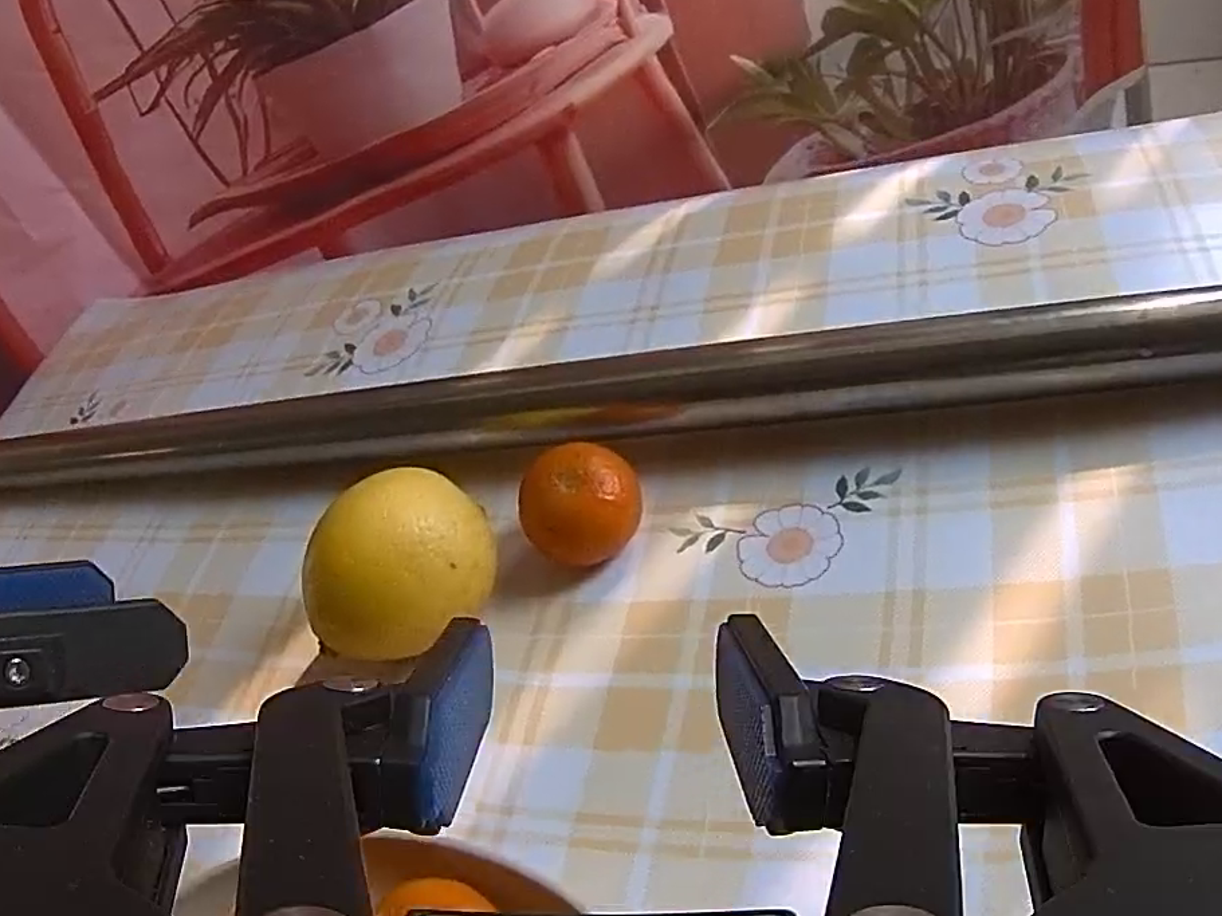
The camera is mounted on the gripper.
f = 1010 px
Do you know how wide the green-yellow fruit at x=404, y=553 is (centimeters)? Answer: Roughly 5.7 centimeters.
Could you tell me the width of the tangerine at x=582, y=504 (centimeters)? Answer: Roughly 3.7 centimeters.
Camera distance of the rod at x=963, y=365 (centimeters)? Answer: Roughly 27.9 centimeters.
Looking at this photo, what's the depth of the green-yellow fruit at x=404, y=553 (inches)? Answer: Roughly 10.9 inches.
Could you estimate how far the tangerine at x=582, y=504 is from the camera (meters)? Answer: Roughly 0.291 meters.
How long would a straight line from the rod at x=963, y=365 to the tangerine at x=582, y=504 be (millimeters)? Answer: Roughly 119 millimeters.
